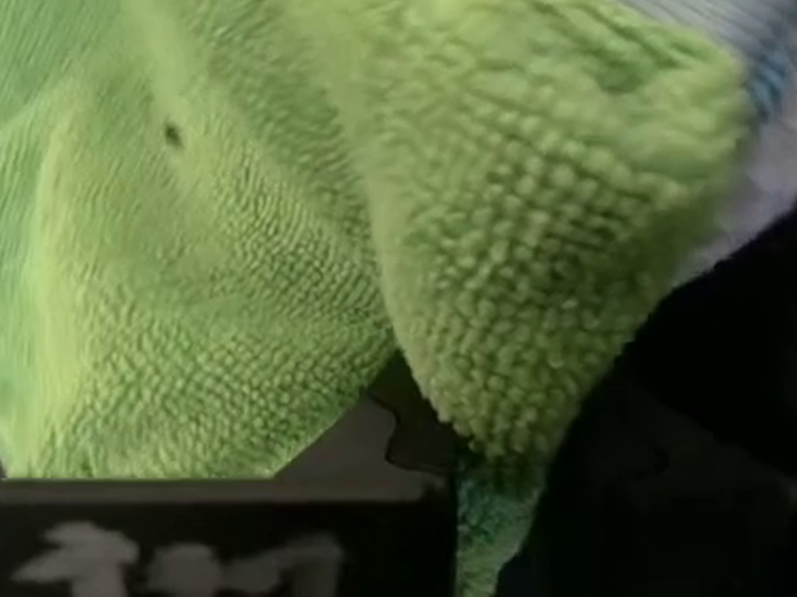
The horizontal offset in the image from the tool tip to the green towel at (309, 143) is 3 cm left.
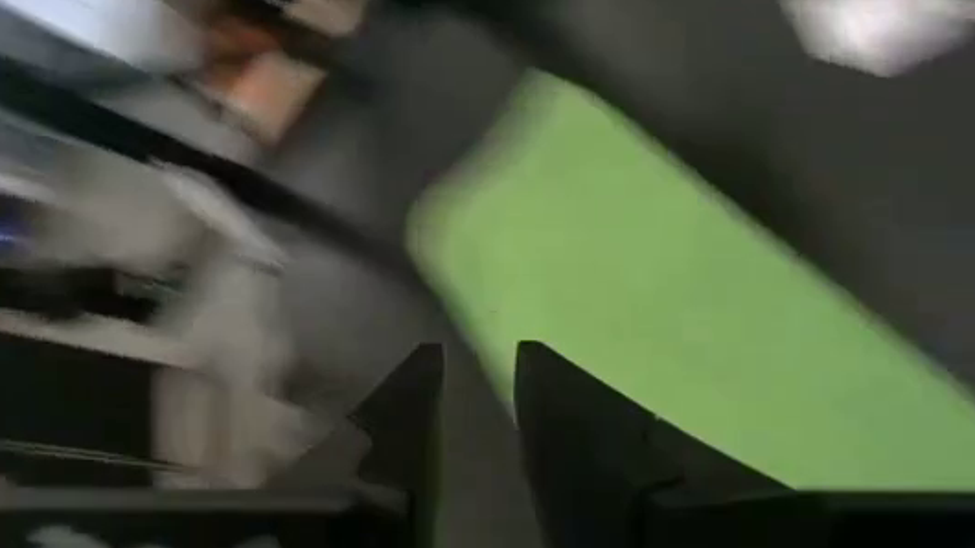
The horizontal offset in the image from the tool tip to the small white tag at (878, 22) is 20 cm right.
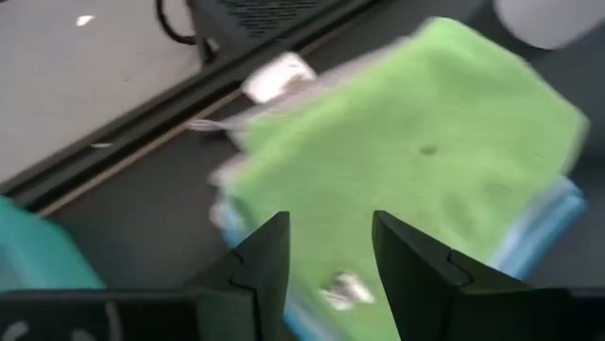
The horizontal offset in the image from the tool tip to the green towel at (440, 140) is 7 cm right.
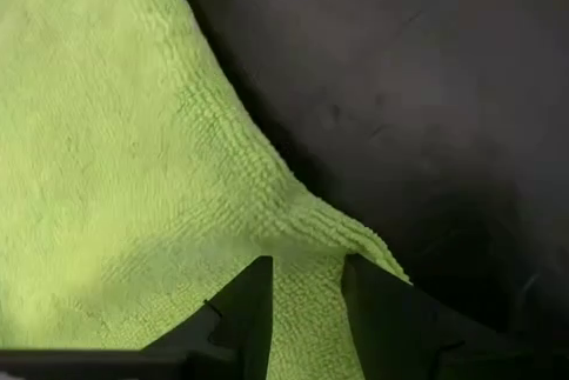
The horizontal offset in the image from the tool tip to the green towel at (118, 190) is 7 cm left.
